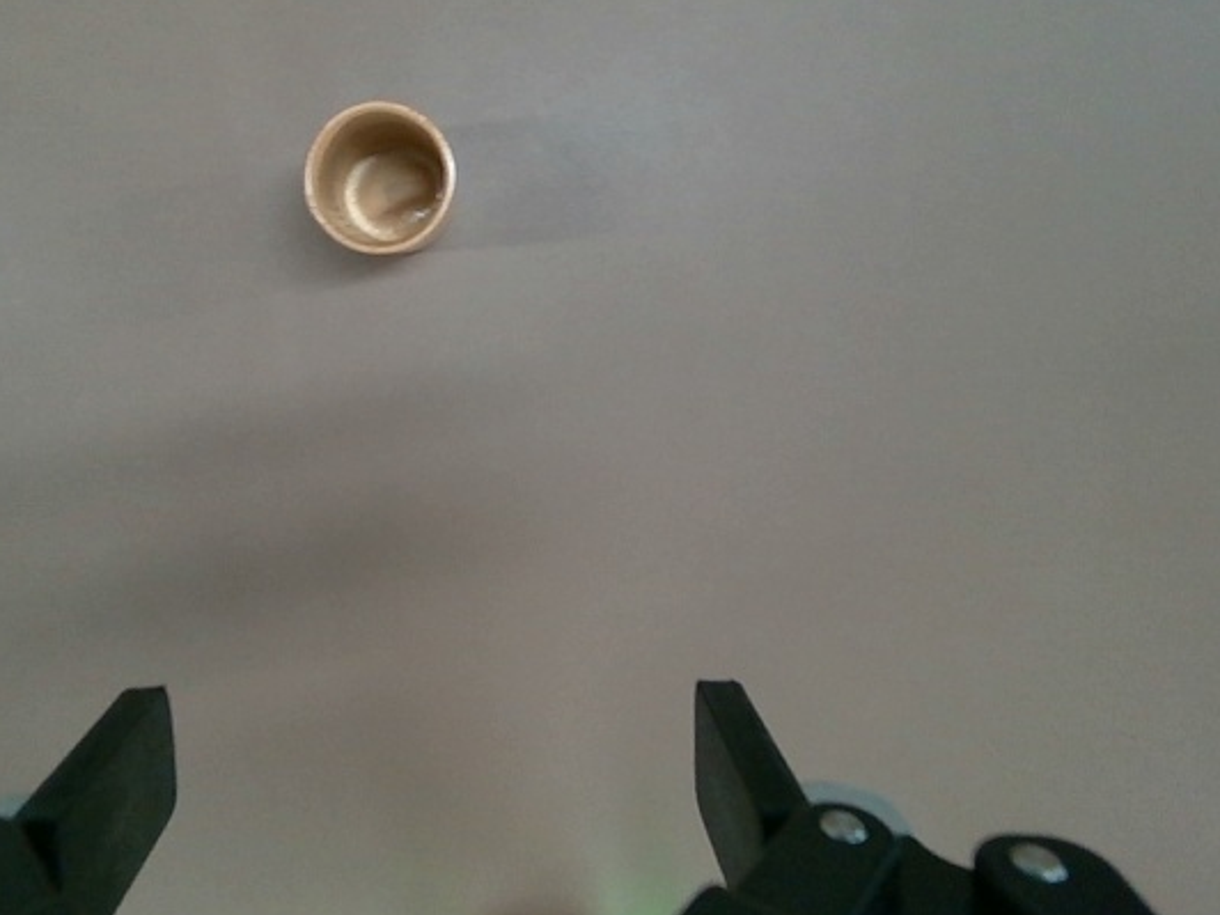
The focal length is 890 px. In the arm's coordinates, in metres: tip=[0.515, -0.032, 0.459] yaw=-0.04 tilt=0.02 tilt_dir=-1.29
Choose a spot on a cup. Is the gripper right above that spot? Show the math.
Cup: at (379, 166)
Spot straight below the gripper: (469, 374)
Error right in the image ≈ -0.054 m
Error up in the image ≈ 0.139 m
Image right, in the arm's axes = (cos(yaw), sin(yaw)) = (cos(-0.04), sin(-0.04)) = (0.999, -0.040)
Image up, in the arm's axes = (-sin(yaw), cos(yaw)) = (0.040, 0.999)
Move = error right × image right + error up × image up = -0.054 × (0.999, -0.040) + 0.139 × (0.040, 0.999) = (-0.048, 0.141) m
Target = tip + move = (0.515, -0.032) + (-0.048, 0.141) = (0.467, 0.109) m
Length of the move = √((-0.048)² + 0.141²) = 0.149 m
Lined up (within 0.02 m)? 0.149 ≥ 0.02, so no
